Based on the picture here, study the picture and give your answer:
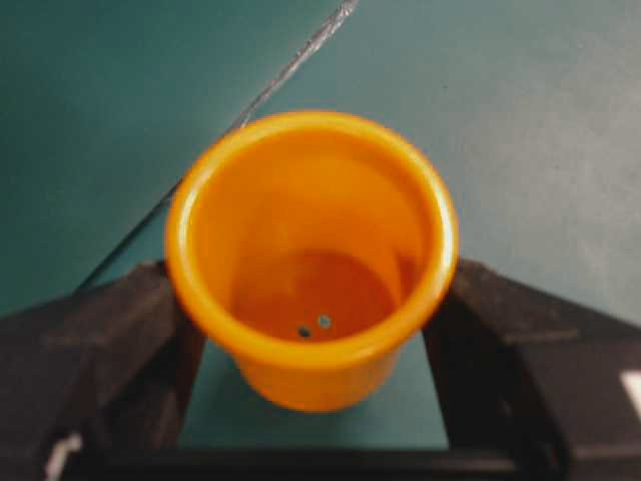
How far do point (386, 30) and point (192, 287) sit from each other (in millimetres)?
177

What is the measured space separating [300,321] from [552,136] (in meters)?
0.12

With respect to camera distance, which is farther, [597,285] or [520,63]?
[520,63]

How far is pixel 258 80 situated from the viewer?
24.7 centimetres

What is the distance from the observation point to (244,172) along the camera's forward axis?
0.14 metres

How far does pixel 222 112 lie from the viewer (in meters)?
0.24

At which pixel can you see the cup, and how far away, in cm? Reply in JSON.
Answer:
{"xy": [310, 250], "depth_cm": 16.2}

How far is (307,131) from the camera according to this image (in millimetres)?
132

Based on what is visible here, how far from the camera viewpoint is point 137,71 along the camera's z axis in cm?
25.6

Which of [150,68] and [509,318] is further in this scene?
[150,68]

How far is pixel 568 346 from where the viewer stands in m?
0.08

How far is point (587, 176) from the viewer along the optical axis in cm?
21.1

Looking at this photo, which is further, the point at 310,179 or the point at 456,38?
the point at 456,38

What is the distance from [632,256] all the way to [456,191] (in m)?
0.06

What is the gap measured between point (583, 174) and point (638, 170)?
1.8 cm

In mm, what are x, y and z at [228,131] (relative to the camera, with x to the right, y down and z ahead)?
(-29, -38, 234)

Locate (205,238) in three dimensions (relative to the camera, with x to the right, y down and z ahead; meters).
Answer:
(-0.021, 0.001, 0.132)

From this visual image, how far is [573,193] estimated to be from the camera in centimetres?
20.8
